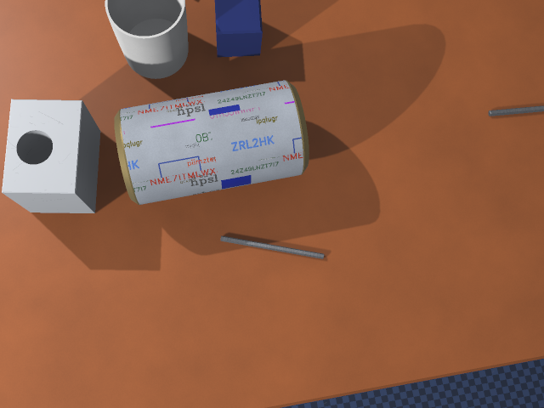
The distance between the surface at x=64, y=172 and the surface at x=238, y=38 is 159 millimeters.
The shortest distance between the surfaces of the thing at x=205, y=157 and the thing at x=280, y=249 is 34 millimeters.
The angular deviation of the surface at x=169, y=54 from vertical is 2 deg.
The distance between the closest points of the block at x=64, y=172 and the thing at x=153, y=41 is 51 millimeters.
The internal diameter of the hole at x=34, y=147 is 23 millimeters.
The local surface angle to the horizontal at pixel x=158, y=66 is 88 deg.
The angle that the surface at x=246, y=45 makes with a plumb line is 0 deg.
